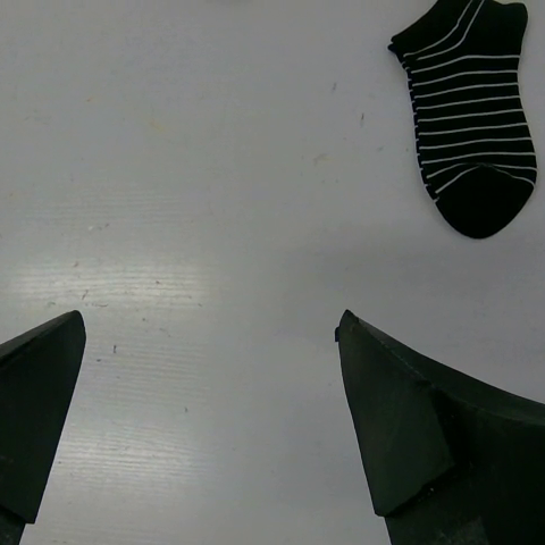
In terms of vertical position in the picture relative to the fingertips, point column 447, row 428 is further down.
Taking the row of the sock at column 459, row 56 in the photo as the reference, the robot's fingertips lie below it.
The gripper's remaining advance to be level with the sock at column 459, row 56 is 10.8 in.
